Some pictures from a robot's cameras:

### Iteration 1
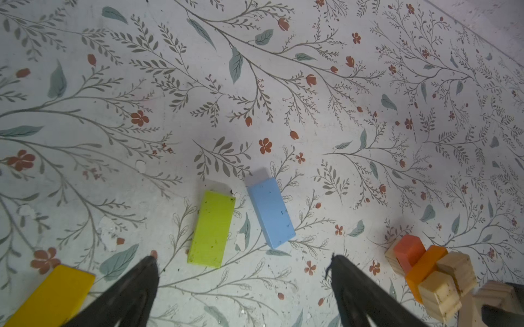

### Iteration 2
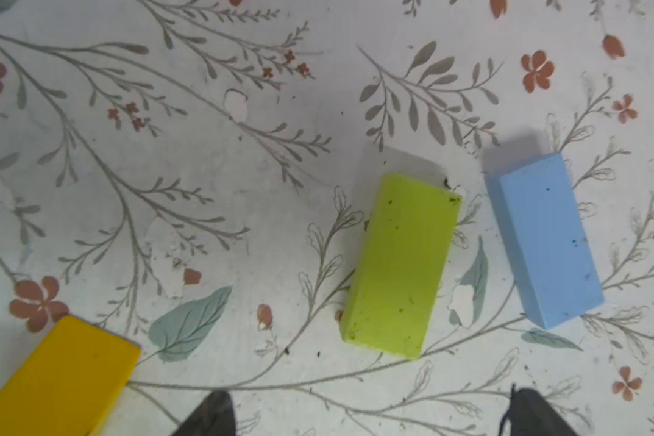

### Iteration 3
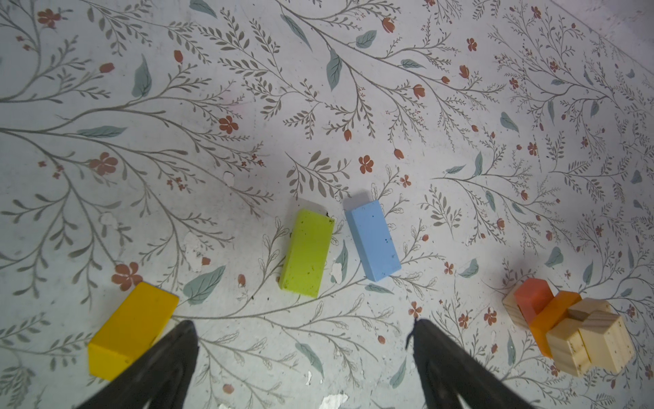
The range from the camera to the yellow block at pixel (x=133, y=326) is 14.2 cm.
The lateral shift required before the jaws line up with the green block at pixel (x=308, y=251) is 0.1 cm right.
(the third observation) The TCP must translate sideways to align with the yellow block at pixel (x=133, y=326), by 10.6 cm left.
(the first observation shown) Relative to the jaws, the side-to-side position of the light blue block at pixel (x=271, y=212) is 2.6 cm right.
